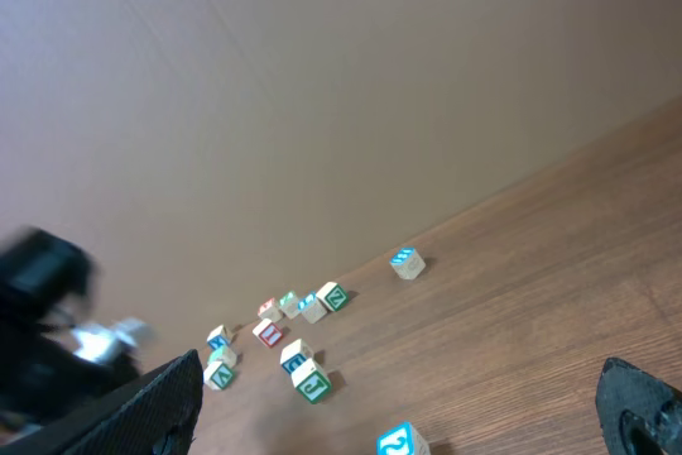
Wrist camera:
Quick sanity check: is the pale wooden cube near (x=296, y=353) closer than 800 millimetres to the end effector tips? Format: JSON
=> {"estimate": true}
